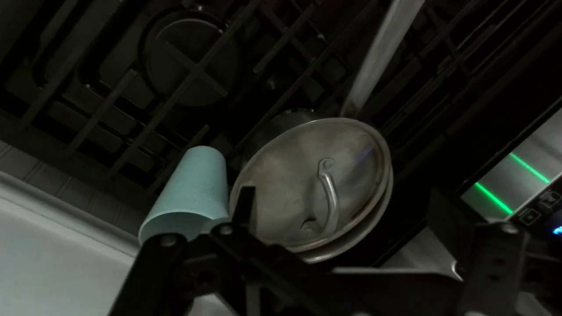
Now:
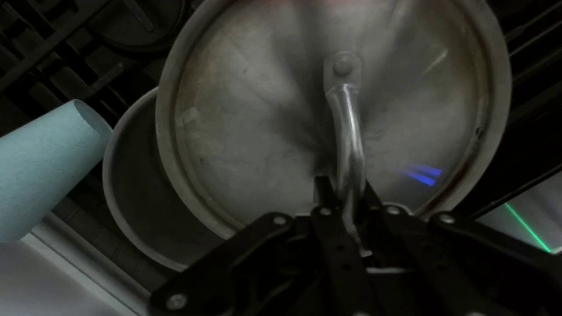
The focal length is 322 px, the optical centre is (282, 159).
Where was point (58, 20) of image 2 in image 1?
[143, 100]
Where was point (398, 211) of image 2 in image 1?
on the gripper
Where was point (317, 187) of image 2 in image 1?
on the gripper
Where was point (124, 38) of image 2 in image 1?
[200, 102]
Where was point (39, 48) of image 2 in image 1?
[145, 129]
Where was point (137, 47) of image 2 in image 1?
[210, 107]
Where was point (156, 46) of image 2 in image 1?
[225, 102]
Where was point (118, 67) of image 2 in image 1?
[205, 128]
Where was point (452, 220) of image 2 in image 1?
on the gripper
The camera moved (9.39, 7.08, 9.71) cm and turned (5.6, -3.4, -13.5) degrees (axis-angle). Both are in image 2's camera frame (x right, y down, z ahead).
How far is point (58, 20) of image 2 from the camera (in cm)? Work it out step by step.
In image 1: (143, 100)
Lens distortion: small
Corrected for the turn = (143, 100) rotated by (-5.6, 3.4, 13.5) degrees = (180, 105)
Shift in x = 180 − 58 = 122 px
Pixels from centre = 180 − 282 = -102 px
Depth = (focal length × move right − pixels from centre × move ahead) ÷ shift = (322 × 9.39 − (-102) × 9.71) ÷ 122 = (3023.58 − (-990.42)) ÷ 122 = 4014 ÷ 122 = 32.9 cm
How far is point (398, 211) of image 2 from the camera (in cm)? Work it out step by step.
In image 1: it moves with the camera, so can't triangulate
Depth ≈ 12.8 cm
